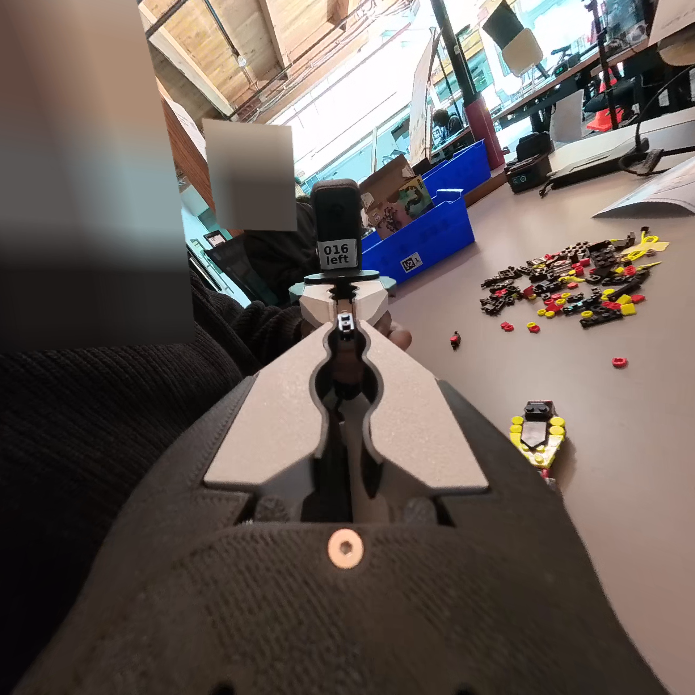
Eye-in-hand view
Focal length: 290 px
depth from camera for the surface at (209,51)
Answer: Seen from the camera, the surface at (209,51) lies at a depth of 384.3 centimetres.
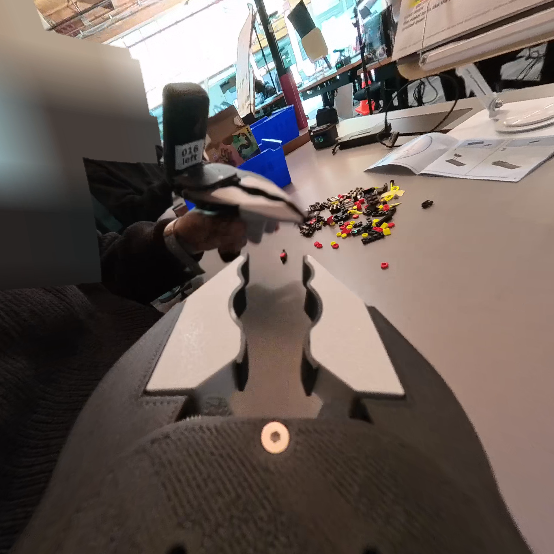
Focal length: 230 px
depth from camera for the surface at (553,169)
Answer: Seen from the camera, the surface at (553,169) lies at a depth of 27.5 centimetres.
